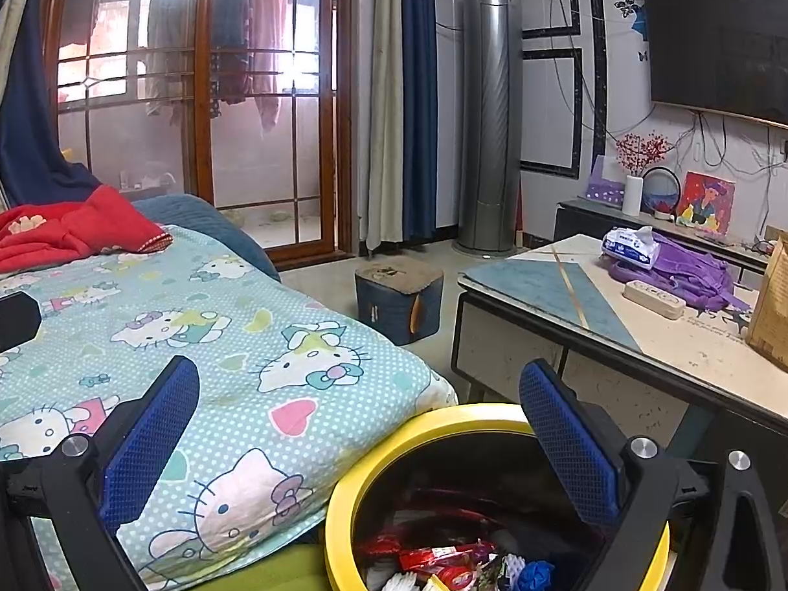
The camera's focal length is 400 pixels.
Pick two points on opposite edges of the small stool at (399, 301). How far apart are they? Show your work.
Physical size ≈ 31.1 cm
Edges: (357, 301), (440, 301)
Apparent size = 440 - 357 = 83 px
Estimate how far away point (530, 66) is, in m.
2.194
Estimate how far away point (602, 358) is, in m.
0.627
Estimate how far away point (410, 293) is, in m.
1.345
